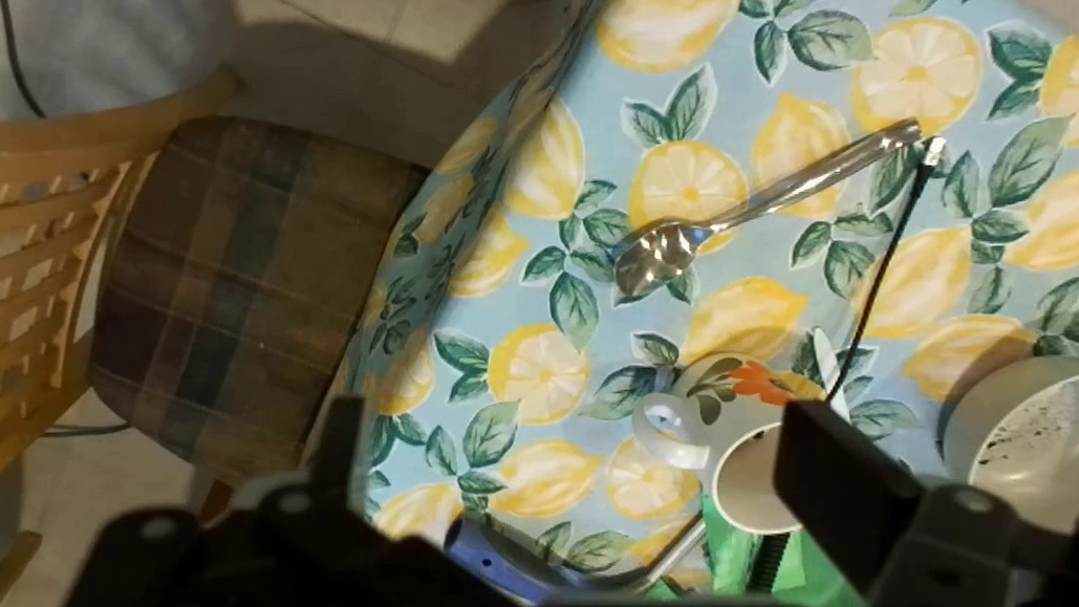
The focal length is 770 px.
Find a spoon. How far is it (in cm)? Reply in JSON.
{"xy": [655, 259], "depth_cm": 50.8}
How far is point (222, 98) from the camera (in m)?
1.002
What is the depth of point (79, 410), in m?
1.428
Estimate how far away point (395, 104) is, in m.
1.154
